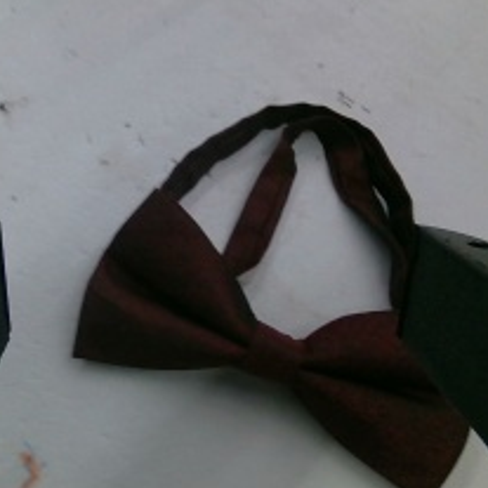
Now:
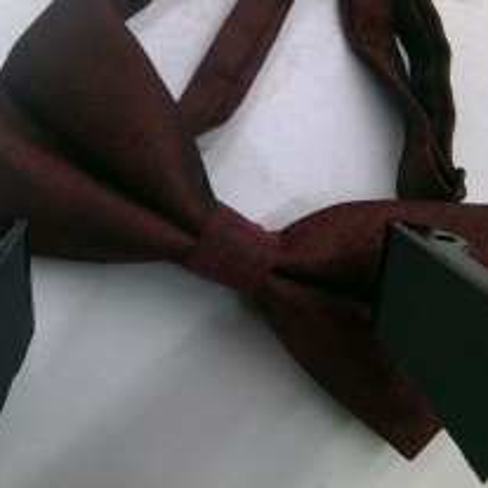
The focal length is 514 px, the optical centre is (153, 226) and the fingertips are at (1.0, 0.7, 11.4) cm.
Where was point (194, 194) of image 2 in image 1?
[242, 319]
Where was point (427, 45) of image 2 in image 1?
[396, 196]
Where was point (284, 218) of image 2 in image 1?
[306, 329]
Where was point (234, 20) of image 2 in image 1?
[256, 192]
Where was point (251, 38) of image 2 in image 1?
[269, 203]
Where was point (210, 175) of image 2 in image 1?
[251, 302]
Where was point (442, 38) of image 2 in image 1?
[404, 192]
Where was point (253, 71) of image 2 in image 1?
[273, 226]
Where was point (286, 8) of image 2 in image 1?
[291, 179]
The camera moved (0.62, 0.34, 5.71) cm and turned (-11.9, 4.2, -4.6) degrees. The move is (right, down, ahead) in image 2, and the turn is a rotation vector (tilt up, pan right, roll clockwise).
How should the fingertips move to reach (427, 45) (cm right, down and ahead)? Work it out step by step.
Same point in image 1: (396, 196)
Lens distortion: small
Corrected for the turn = (396, 196) rotated by (11.9, -4.2, 4.6) degrees = (364, 107)
Disparity in x = 364 - 427 = -63 px
Pixels from centre = 364 - 153 = 211 px
Depth = (focal length · move right - pixels from centre · move ahead) / disparity = (514 · 0.62 - 211 · 5.71) / (-63) = (318.68 - 1204.81) / (-63) = -886.13 / (-63) = 14.1 cm
Right of the camera ≈ 7.7 cm
Down from the camera ≈ -5.0 cm
Offset = (right, down, depth) - fingertips = (7.7, -5.0, 14.1) - (1.0, 0.7, 11.4) = (6.7, -5.7, 2.7) cm
Would closing now pinch that exact spot? no
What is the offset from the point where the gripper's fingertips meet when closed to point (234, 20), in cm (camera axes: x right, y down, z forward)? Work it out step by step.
Same point in image 1: (256, 192)
Lens distortion: small
Corrected for the turn = (256, 192) rotated by (11.9, -4.2, 4.6) degrees = (227, 90)
Disparity in y = 90 - 20 = 70 px
Pixels from centre = 90 - 226 = -136 px
Depth = (focal length · move down - pixels from centre · move ahead) / disparity = (514 · 0.34 - (-136) · 5.71) / 70 = (174.76 - (-776.56)) / 70 = 951.32 / 70 = 13.6 cm
Right of the camera = (x - centre x) · depth / focal length = (234 - 153) · 13.6 / 514 = 2.1 cm
Down from the camera = (y - centre y) · depth / focal length = (20 - 226) · 13.6 / 514 = -5.5 cm
Offset = (right, down, depth) - fingertips = (2.1, -5.5, 13.6) - (1.0, 0.7, 11.4) = (1.1, -6.2, 2.2) cm
Would closing now pinch that exact spot? no
